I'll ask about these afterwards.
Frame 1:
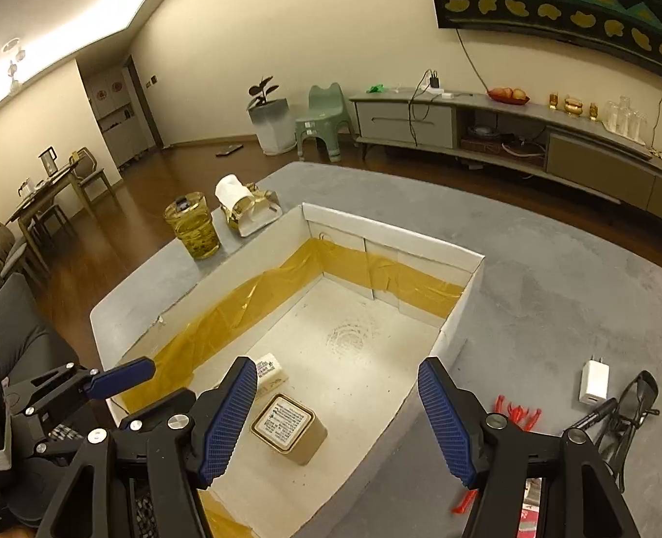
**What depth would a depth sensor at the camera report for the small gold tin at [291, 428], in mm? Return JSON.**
{"result_mm": 225}

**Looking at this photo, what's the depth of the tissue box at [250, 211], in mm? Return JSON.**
{"result_mm": 552}

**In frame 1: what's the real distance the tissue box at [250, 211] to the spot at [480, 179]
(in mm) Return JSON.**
{"result_mm": 1405}

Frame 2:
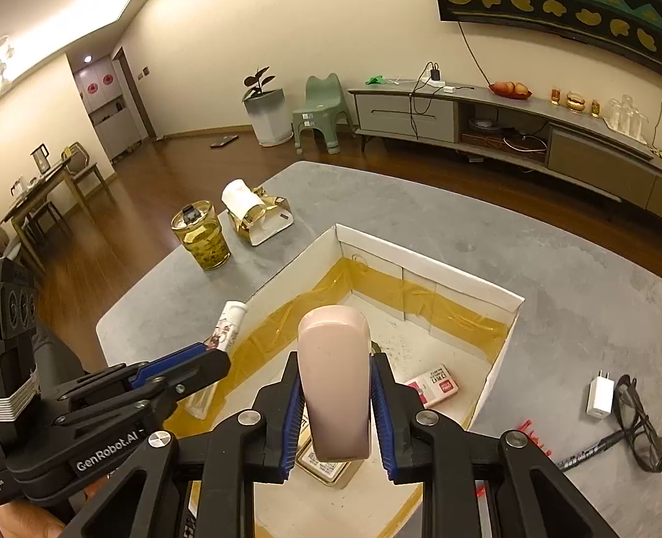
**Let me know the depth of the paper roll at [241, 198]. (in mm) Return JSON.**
{"result_mm": 535}

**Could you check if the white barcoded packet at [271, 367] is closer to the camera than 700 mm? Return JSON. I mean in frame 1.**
{"result": true}

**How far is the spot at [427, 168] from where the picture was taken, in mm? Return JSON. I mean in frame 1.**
{"result_mm": 1667}

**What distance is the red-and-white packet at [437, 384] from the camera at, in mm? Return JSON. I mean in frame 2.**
{"result_mm": 289}

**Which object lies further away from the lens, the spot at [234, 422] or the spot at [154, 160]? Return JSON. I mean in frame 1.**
{"result": "spot at [154, 160]"}

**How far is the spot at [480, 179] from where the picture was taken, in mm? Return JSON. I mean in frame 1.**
{"result_mm": 1473}

